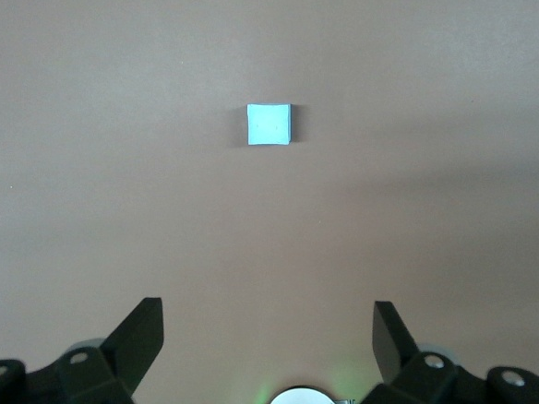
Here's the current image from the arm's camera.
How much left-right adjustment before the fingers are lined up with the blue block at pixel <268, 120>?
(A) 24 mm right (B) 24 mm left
B
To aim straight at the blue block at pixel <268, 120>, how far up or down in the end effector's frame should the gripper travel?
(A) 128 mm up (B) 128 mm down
A
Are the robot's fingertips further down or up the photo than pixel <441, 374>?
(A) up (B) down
A
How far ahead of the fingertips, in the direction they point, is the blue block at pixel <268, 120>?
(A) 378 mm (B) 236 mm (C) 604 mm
A
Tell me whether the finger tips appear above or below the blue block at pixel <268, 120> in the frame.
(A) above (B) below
B
